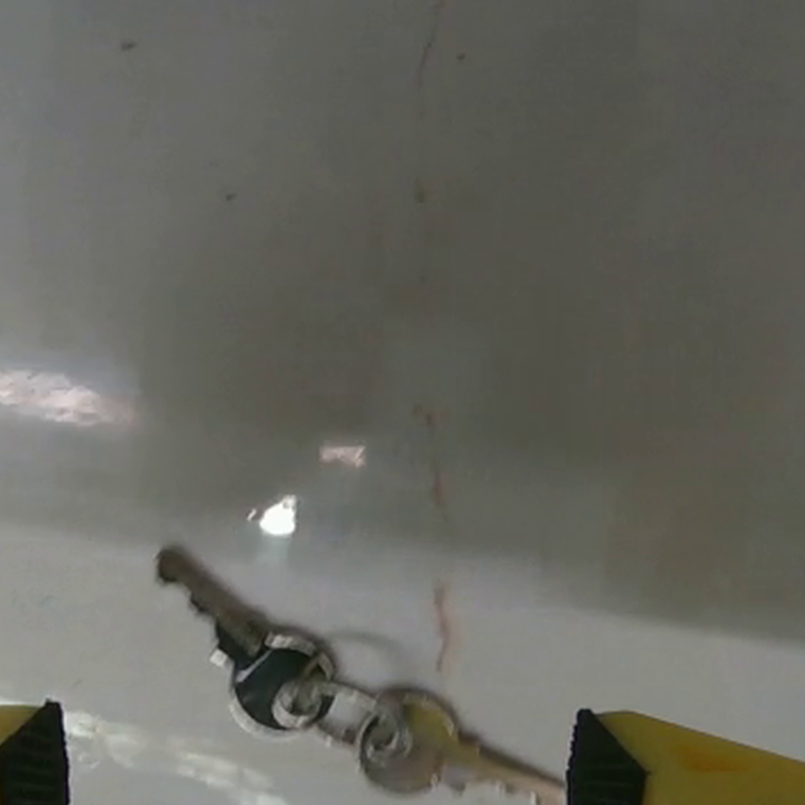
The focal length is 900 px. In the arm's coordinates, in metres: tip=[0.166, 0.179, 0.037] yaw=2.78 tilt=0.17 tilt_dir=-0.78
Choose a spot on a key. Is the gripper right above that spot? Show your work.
Key: at (413, 749)
Going straight down, the gripper lands at: (348, 617)
Error right in the picture ≈ 0.010 m
Error up in the picture ≈ -0.020 m
Picture right, in the arm's axes = (cos(yaw), sin(yaw)) = (cos(2.78), sin(2.78)) = (-0.935, 0.354)
Picture up, in the arm's axes = (-sin(yaw), cos(yaw)) = (-0.354, -0.935)
Move = error right × picture right + error up × picture up = 0.010 × (-0.935, 0.354) + (-0.020) × (-0.354, -0.935) = (-0.002, 0.022) m
New position = tip + move = (0.166, 0.179) + (-0.002, 0.022) = (0.164, 0.201) m
Length of the move = √((-0.002)² + 0.022²) = 0.022 m
Lined up (within 0.02 m)? 0.022 ≥ 0.02, so no
